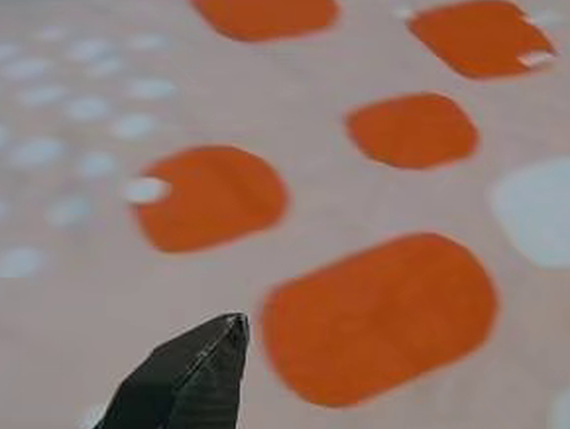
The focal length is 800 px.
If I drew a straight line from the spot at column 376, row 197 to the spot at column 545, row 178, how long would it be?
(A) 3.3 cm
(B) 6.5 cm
B

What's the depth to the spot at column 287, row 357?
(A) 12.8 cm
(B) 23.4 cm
B

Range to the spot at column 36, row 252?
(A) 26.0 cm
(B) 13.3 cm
A

